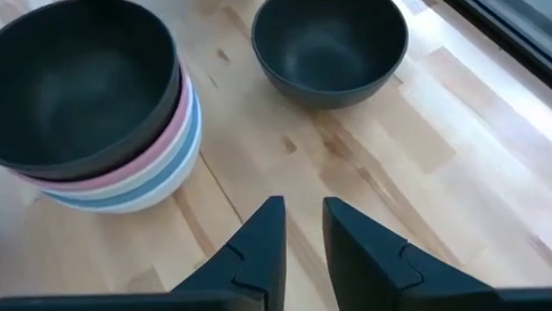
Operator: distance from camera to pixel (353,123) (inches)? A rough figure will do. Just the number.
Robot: 15
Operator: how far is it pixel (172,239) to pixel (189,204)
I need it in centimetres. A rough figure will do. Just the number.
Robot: 4
